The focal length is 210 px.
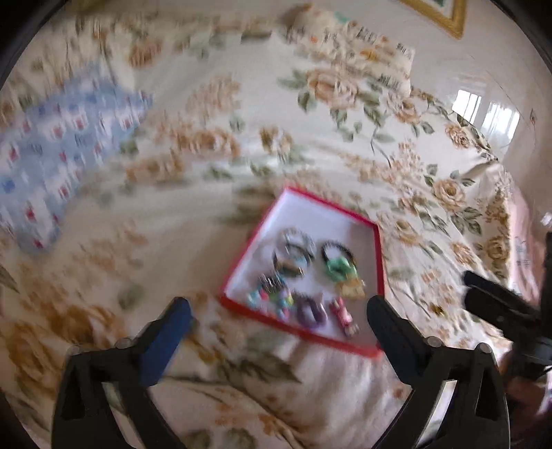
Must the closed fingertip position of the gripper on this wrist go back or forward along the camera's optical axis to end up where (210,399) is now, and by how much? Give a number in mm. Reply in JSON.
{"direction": "forward", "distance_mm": 29}

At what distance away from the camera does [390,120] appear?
0.557 m

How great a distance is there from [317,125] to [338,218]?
30.0cm

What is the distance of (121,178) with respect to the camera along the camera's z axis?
15.67 inches

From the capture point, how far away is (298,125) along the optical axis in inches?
21.46

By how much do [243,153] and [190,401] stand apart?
0.541 m

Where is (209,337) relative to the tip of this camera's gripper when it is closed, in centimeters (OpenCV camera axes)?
(-8.5, 8.6, 9.5)

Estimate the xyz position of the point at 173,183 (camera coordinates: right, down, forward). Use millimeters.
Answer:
(-234, -117, 417)

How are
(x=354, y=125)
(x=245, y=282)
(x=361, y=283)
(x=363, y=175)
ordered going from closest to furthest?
(x=245, y=282) < (x=361, y=283) < (x=354, y=125) < (x=363, y=175)

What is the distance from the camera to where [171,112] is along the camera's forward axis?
46.9cm

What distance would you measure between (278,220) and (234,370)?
0.889 ft

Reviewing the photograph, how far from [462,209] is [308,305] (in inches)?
31.77

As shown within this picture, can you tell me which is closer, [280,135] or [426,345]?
[426,345]

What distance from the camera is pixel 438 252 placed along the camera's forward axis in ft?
1.508

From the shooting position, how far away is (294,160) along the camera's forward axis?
0.580 m

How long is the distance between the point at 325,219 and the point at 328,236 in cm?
5.1

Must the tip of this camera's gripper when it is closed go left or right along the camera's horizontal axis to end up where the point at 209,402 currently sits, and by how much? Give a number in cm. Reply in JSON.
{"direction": "left", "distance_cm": 6.9}

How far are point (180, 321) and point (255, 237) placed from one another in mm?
238

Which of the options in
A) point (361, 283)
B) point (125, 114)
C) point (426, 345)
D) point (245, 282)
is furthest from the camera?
point (125, 114)

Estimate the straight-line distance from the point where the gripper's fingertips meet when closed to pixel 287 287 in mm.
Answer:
167

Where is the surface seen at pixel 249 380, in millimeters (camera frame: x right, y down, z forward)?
(-36, 169, 208)

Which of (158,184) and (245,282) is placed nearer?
(245,282)

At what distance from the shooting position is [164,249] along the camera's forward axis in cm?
30.0

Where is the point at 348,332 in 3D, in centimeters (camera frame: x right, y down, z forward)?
(9.4, 13.2, 26.3)

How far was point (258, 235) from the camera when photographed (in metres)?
0.339

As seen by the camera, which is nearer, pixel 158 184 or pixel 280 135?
pixel 158 184

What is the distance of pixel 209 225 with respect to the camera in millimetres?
349
